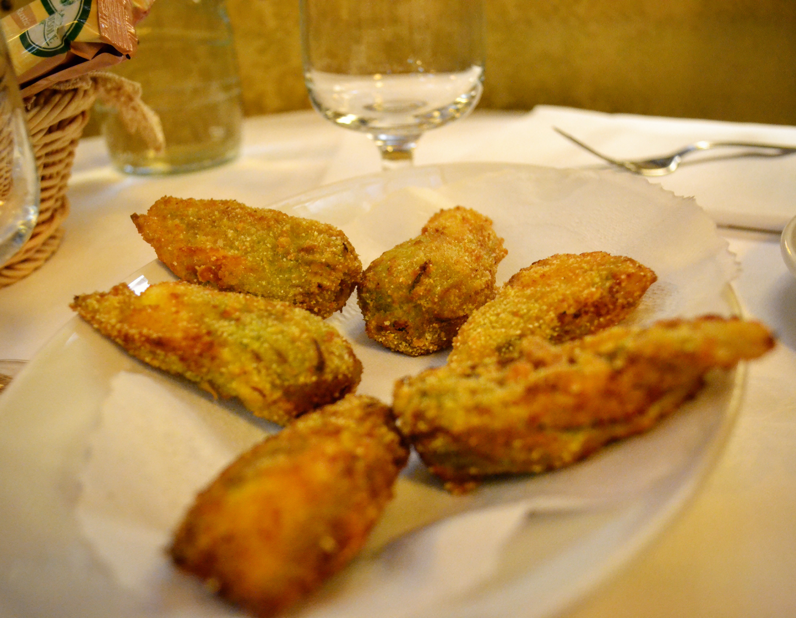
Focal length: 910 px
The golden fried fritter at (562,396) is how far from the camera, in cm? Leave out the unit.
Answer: 24.1
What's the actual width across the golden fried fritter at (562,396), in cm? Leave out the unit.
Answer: 3.2
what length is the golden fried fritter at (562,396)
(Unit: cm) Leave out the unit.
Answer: 10.0
